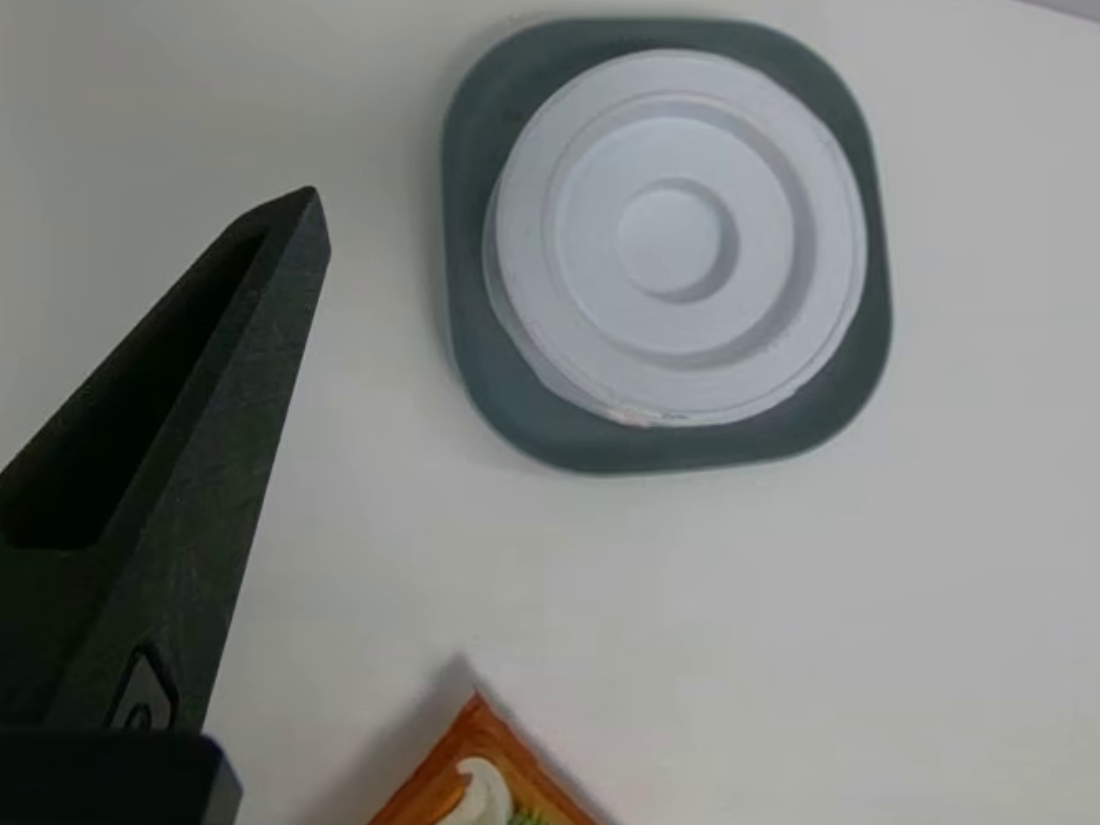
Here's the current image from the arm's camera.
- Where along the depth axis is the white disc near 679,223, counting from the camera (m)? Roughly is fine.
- It's 0.32 m away.
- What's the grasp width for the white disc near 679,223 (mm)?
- Looks like 113 mm.
